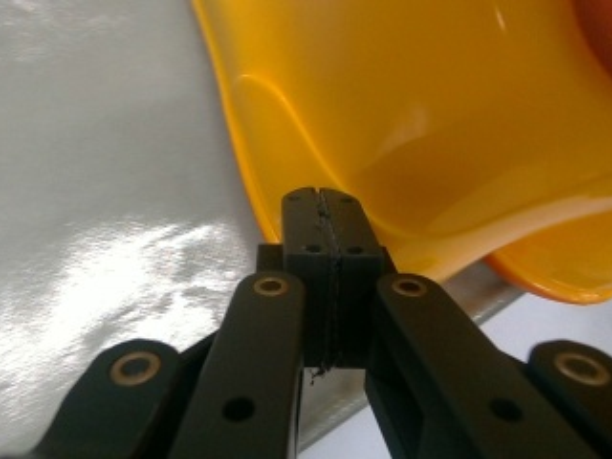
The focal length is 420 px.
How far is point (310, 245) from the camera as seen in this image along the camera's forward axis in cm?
9.0

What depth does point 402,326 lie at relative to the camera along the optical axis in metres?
0.068

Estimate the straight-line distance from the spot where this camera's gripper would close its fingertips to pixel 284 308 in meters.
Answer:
0.044

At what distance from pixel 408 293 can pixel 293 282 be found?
0.021m

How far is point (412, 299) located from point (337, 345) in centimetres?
2.3

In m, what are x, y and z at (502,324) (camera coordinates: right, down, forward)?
(0.167, 0.081, 0.359)

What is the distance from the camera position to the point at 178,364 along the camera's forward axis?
0.199 feet

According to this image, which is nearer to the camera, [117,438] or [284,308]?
[117,438]

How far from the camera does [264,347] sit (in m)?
0.062

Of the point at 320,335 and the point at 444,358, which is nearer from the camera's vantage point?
the point at 444,358

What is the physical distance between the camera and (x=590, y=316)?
385 mm

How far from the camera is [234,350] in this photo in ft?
0.199

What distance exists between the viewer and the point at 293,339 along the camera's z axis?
6.4 cm

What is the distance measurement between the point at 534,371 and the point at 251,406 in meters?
0.041

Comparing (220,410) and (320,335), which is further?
(320,335)

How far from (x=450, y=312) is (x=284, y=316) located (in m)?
0.028

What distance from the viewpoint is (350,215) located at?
0.350 feet

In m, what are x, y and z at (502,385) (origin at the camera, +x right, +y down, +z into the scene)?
(0.026, 0.021, 0.056)

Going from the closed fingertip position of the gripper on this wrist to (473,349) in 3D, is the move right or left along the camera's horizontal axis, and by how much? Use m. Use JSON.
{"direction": "right", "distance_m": 0.019}

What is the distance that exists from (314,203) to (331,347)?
43mm

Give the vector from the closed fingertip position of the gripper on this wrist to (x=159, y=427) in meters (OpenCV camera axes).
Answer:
(-0.024, 0.018, -0.061)

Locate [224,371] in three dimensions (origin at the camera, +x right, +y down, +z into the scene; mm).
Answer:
(-11, 20, 57)

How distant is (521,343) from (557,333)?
0.132 feet

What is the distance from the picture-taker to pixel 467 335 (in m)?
0.066
